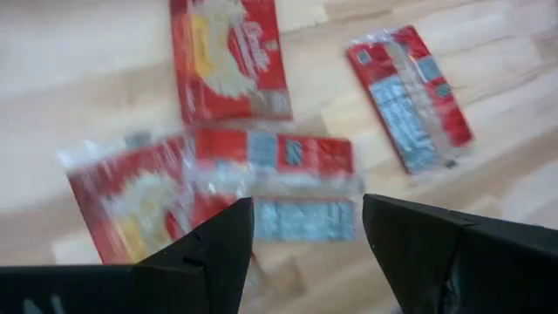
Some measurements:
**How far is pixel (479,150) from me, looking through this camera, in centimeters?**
33.9 cm

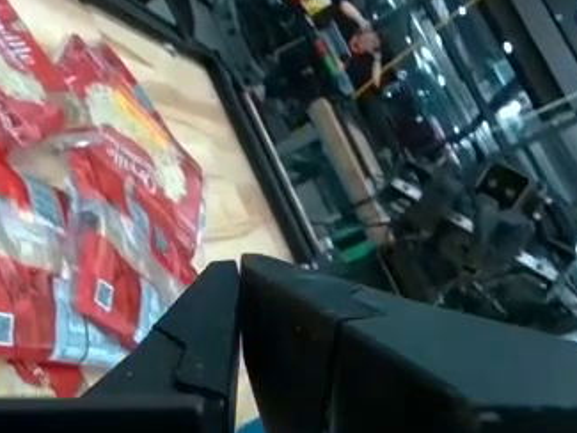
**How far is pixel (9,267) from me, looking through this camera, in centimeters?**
22.3 cm

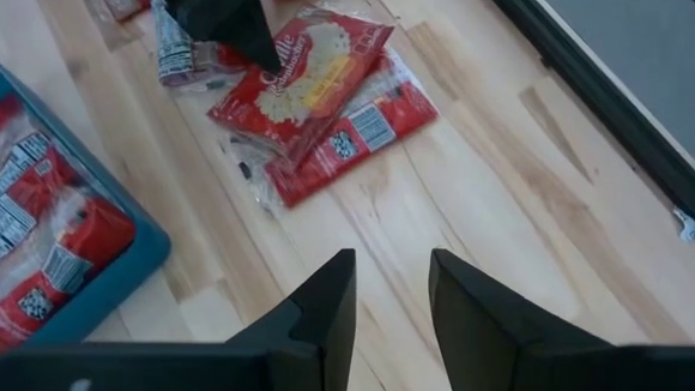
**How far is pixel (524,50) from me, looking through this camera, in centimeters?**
38.1 cm

